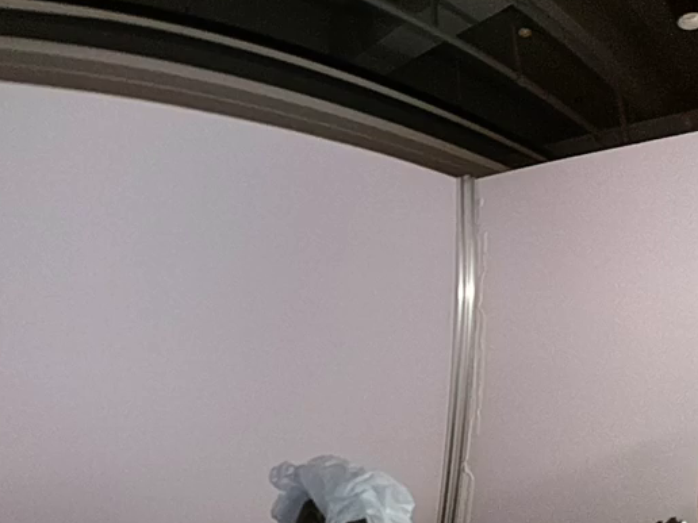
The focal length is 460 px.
Input: Depth to the metal post at [464, 353], please. Roughly is fine.
Output: about 86 centimetres
Input: For this photo, is the spot at pixel [252, 522] or the spot at pixel [516, 311] closer to the camera?
Output: the spot at pixel [252, 522]
Input: In terms of depth, which comes first from the camera: the spot at pixel [639, 46] or the spot at pixel [622, 226]?
Output: the spot at pixel [622, 226]
Input: Which is nearer to the camera, would you say: the spot at pixel [306, 180] or the spot at pixel [602, 115]?
Output: the spot at pixel [306, 180]
Input: How far away does the spot at pixel [190, 256] sit from the point where this was shot? Roughly is fine.
Output: about 59 centimetres
Input: What is the true 3D distance from the spot at pixel [190, 256] to the spot at pixel [602, 115]? Roughly is fine.
Output: about 408 centimetres
